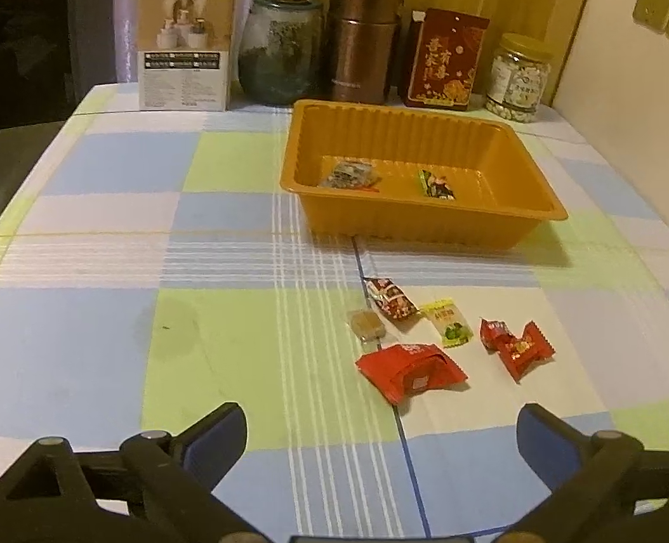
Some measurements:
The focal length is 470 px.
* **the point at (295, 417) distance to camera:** 30.6 centimeters.
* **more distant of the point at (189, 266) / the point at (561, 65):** The point at (561, 65).
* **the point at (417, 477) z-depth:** 27.9 centimeters.
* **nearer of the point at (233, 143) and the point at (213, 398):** The point at (213, 398).
